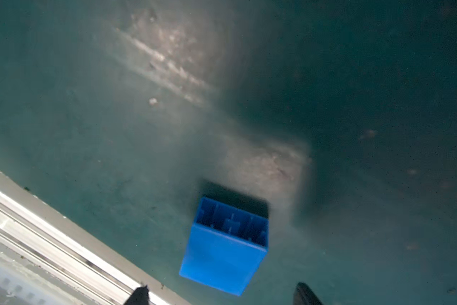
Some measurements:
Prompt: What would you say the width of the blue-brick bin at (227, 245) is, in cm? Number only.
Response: 3.1

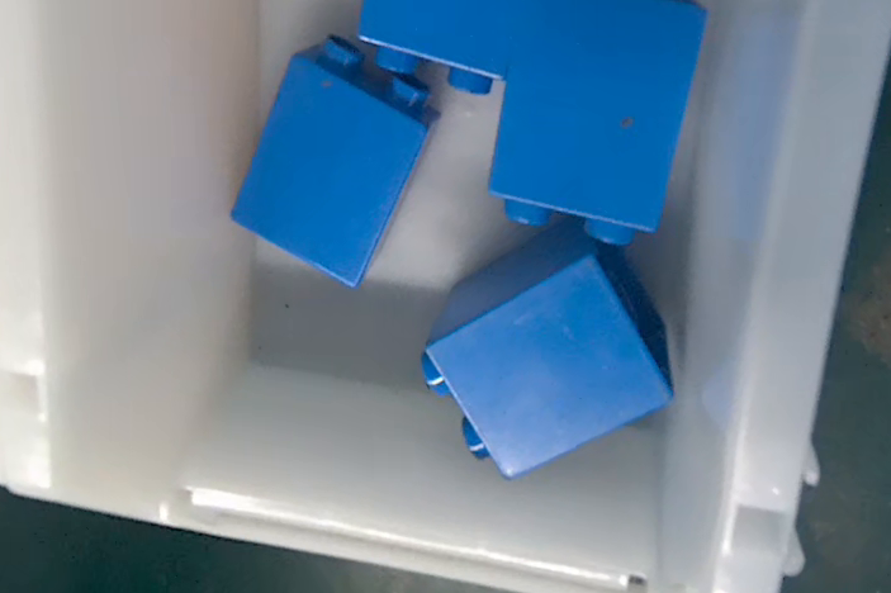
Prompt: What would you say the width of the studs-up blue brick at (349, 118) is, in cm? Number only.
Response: 3.2

